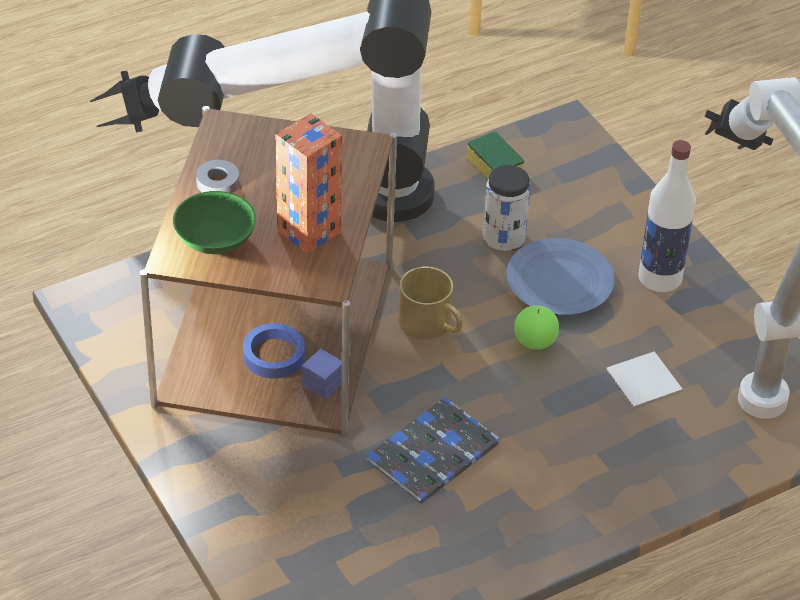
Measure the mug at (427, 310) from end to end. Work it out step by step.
True size ≈ 12.0 cm
Endpoints: (417, 268), (434, 337)
Apparent size = √((434 - 417)² + (337 - 268)²) = 71 px
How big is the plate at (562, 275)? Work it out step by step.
True size ≈ 18.4 cm
Endpoints: (510, 259), (611, 291)
Apparent size = √((611 - 510)² + (291 - 259)²) = 106 px
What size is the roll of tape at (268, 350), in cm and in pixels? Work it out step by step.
True size ≈ 10.0 cm
Endpoints: (243, 350), (304, 350)
Apparent size = 304 - 243 = 61 px
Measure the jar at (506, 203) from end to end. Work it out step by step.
True size ≈ 15.3 cm
Endpoints: (503, 250), (510, 165)
Apparent size = √((510 - 503)² + (250 - 165)²) = 85 px
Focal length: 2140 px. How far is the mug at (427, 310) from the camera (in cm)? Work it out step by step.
Depth = focal length · true size / apparent size = 2140 · 12.0 / 71 = 361.7 cm
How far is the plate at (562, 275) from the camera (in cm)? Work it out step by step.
Depth = focal length · true size / apparent size = 2140 · 18.4 / 106 = 371.5 cm
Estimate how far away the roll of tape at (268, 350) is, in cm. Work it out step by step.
Depth = focal length · true size / apparent size = 2140 · 10.0 / 61 = 350.8 cm
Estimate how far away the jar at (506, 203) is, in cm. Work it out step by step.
Depth = focal length · true size / apparent size = 2140 · 15.3 / 85 = 385.2 cm
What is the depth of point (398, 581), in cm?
324.0
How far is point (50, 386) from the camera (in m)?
4.39
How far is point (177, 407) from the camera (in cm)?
346.7
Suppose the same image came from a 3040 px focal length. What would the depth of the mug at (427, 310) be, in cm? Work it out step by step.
Depth = focal length · true size / apparent size = 3040 · 12.0 / 71 = 513.8 cm
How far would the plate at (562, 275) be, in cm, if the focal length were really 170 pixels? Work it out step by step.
Depth = focal length · true size / apparent size = 170 · 18.4 / 106 = 29.5 cm
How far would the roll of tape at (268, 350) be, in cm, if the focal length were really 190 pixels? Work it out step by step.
Depth = focal length · true size / apparent size = 190 · 10.0 / 61 = 31.1 cm
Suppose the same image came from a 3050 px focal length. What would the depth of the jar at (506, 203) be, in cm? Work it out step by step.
Depth = focal length · true size / apparent size = 3050 · 15.3 / 85 = 549.0 cm
